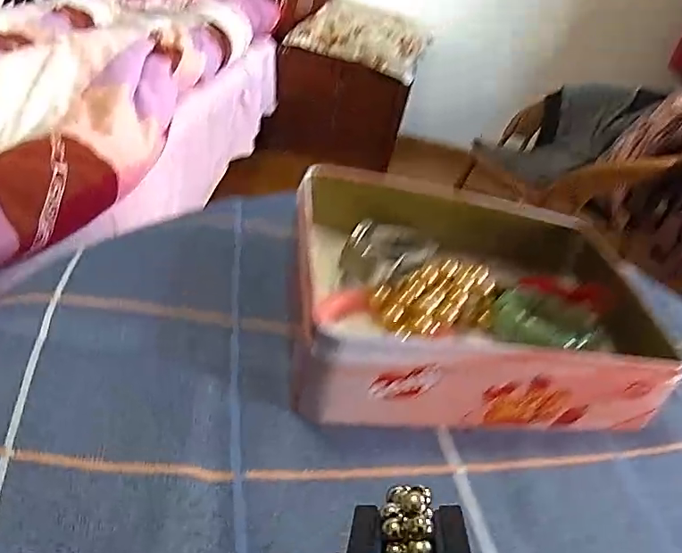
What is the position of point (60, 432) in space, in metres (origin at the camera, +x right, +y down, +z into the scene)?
(-0.110, 0.054, 0.186)

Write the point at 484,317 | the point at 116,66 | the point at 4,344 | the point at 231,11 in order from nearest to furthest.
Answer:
the point at 4,344, the point at 484,317, the point at 116,66, the point at 231,11

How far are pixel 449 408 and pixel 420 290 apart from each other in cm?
7.4

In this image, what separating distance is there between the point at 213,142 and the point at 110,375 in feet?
3.898

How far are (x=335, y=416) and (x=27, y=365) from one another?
13.7 centimetres

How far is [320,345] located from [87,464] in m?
0.100

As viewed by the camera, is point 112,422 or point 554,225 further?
point 554,225

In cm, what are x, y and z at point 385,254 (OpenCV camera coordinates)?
(2.4, -1.2, 29.6)

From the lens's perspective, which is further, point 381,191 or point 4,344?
point 381,191

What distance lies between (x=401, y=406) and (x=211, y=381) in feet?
0.272

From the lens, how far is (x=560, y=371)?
228 mm

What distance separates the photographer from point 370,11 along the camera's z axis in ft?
6.785

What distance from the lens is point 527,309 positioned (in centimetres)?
30.2

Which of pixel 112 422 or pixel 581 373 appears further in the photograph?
pixel 581 373

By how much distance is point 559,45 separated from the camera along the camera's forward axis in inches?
89.23

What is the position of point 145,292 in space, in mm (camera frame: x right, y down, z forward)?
(-99, 5, 267)

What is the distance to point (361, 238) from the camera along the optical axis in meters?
0.299

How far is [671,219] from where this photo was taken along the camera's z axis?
1.065 metres

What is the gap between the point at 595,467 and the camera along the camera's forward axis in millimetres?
232

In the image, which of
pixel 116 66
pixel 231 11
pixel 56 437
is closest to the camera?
pixel 56 437

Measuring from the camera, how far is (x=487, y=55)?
7.614ft

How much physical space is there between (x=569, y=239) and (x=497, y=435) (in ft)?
0.599

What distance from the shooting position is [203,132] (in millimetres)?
1202
